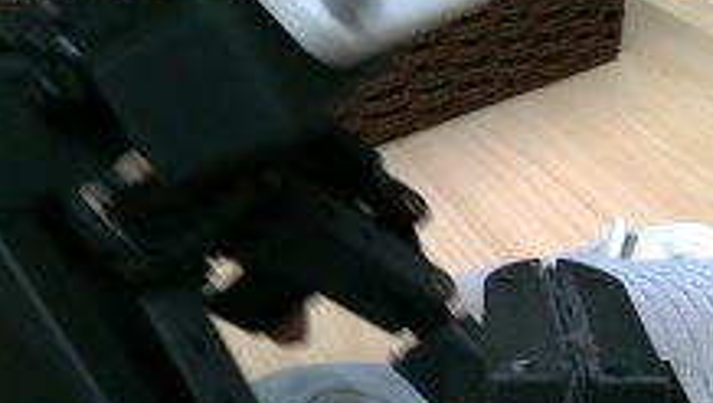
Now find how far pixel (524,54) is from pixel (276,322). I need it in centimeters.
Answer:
28.0 centimeters.
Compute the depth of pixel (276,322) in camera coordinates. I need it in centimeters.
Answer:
16.8 centimeters.
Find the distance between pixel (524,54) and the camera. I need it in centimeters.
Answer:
39.9 centimeters.
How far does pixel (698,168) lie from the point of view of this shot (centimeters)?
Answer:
33.6 centimeters.
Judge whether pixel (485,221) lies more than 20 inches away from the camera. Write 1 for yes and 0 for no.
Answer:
0
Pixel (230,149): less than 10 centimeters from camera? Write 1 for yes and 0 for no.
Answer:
1
